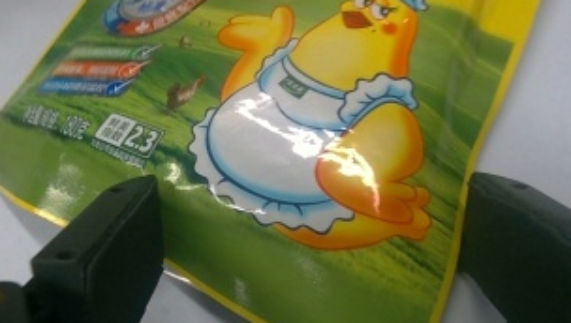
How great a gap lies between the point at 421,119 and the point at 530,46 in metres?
0.054

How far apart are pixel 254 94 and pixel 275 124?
1.1 cm

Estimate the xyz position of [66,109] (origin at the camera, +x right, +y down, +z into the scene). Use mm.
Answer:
(-62, -15, 114)

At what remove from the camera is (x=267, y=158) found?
9.6cm

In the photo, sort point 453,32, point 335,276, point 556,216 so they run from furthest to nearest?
1. point 453,32
2. point 335,276
3. point 556,216

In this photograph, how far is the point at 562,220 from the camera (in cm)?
6.7

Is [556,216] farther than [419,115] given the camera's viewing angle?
No

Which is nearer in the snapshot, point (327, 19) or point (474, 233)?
point (474, 233)

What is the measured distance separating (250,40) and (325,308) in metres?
0.073

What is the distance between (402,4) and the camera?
114 millimetres

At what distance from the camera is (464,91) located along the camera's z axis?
11.0cm

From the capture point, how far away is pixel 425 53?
108 millimetres

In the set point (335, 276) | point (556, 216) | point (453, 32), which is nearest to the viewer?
point (556, 216)

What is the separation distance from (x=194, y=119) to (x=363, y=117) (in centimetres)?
4.2

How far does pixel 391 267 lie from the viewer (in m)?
0.090

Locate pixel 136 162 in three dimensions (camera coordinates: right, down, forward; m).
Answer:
(-0.037, 0.000, 0.099)

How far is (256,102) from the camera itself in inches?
4.07

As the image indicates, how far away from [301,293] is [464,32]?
0.083m

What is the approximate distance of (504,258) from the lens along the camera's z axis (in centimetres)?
7.6

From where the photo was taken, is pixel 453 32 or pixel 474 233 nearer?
pixel 474 233

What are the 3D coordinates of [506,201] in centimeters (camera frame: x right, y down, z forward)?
(4.0, 0.7, 7.5)

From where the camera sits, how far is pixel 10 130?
12.2cm

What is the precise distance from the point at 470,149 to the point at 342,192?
0.039 metres
